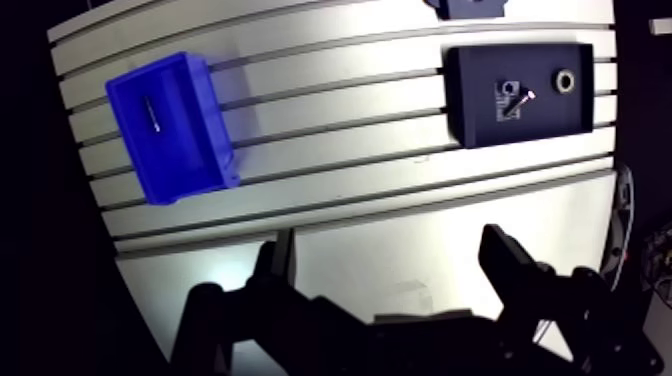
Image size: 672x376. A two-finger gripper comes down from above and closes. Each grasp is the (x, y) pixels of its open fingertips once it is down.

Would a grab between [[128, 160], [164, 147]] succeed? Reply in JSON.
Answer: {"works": true}

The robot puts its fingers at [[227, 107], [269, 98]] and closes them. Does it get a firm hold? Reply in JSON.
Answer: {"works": false, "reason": "misses"}

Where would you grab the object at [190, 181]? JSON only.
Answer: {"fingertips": [[192, 122], [231, 112]]}

